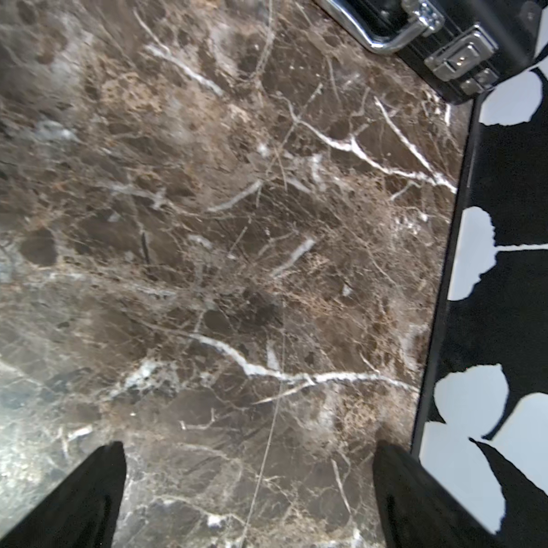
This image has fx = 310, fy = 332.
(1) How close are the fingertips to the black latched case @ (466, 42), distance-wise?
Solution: 11.9 in
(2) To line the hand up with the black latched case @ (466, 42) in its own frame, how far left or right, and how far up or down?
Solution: right 6.4 in and up 5.3 in
